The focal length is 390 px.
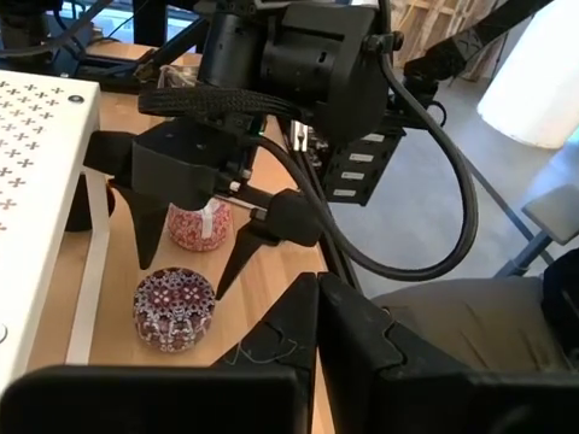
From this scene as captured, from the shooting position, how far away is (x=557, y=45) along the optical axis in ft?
8.789

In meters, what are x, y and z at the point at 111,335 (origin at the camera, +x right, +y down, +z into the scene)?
(-0.143, 0.095, 0.306)

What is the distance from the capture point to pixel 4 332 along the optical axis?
139 mm

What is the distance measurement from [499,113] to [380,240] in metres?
2.038

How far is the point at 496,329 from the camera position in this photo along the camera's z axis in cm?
66.2

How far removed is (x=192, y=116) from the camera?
0.791 feet

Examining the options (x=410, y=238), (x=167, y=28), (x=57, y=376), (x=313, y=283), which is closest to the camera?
(x=57, y=376)

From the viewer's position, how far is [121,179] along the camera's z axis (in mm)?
293

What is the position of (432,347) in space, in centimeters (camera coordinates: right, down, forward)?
(2.4, 2.2, 6.6)

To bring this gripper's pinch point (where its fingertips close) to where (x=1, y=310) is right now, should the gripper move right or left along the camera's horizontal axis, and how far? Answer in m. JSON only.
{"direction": "left", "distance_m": 0.117}

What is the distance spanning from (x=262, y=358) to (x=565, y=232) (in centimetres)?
81.8

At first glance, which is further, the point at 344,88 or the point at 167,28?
the point at 167,28

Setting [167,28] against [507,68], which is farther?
[507,68]

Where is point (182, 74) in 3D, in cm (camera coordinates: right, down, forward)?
(-12.7, -17.0, 46.0)

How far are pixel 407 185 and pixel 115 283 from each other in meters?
2.013

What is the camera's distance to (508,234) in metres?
2.069

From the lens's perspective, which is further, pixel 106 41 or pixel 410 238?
pixel 410 238

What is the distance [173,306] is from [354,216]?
1599 mm

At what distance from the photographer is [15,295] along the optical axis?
150mm

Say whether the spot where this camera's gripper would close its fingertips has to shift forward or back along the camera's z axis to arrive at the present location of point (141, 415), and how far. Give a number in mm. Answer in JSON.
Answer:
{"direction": "back", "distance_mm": 74}

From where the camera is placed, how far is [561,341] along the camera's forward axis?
0.639 meters

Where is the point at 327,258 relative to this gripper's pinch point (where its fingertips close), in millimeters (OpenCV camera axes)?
(35, 26, 327)

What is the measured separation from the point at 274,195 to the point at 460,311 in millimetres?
532

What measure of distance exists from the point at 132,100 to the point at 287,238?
40.3 centimetres

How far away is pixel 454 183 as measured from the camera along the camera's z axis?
7.591 feet

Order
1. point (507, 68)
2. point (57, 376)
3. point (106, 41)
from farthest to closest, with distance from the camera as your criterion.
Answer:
point (507, 68), point (106, 41), point (57, 376)

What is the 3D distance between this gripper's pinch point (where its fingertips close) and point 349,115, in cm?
14.8
